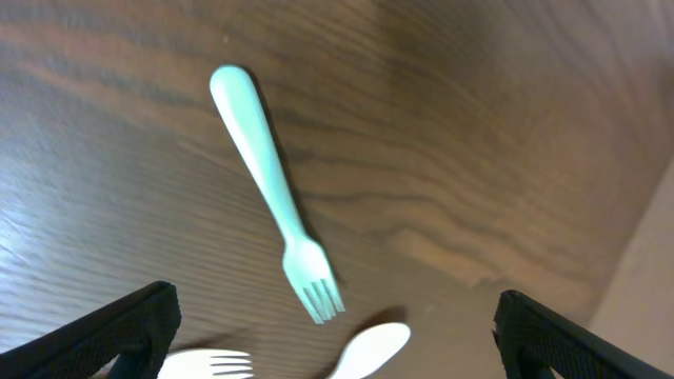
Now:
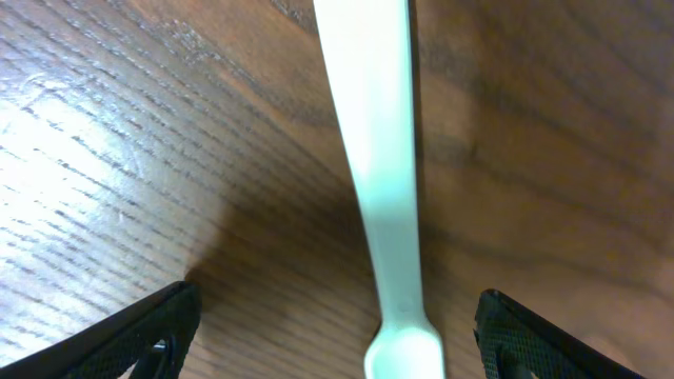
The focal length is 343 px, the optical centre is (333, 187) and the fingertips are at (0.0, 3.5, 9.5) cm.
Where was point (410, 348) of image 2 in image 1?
[306, 256]
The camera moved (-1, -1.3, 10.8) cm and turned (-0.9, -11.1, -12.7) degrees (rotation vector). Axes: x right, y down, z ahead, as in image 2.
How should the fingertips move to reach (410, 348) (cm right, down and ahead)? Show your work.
Match in image 1: (306, 256)
Lens distortion: small
With the camera's turn undone = (306, 256) rotated by (0.9, 11.1, 12.7) degrees = (358, 250)
Parallax in y = 250 - 348 = -98 px
Pixels from centre = 250 - 187 = 63 px
Depth = (focal length × move down - pixels from centre × move ahead) / parallax = (343 × (-1.3) - 63 × 10.8) / (-98) = (-445.9 - 680.4) / (-98) = -1126.3 / (-98) = 11.5 cm
Right of the camera = (x - centre x) × depth / focal length = (410 - 333) × 11.5 / 343 = 2.6 cm
Down from the camera = (y - centre y) × depth / focal length = (348 - 187) × 11.5 / 343 = 5.4 cm
Offset = (right, down, depth) - fingertips = (2.6, 5.4, 11.5) - (0.0, 3.5, 9.5) = (2.6, 1.9, 2.0) cm
Is that point where the fingertips would close? no
